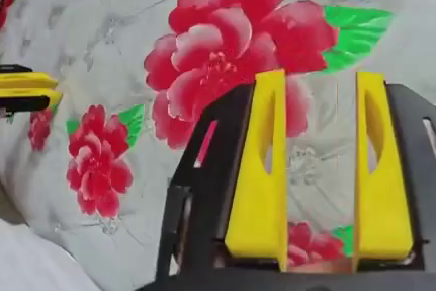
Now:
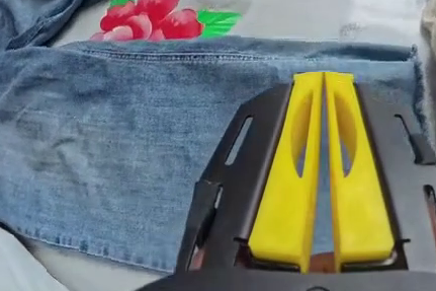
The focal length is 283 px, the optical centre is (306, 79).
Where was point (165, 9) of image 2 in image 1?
[269, 1]
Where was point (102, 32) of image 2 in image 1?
[174, 34]
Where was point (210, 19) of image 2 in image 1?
[348, 19]
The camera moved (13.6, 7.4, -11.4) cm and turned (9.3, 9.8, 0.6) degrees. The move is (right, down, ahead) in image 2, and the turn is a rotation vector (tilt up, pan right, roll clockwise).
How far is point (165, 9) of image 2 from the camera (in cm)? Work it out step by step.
In image 1: (269, 1)
Lens distortion: too large to triangulate
Depth ~ 41.7 cm
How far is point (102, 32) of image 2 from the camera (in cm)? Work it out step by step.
In image 1: (174, 34)
Lens distortion: too large to triangulate
Depth ~ 40.9 cm
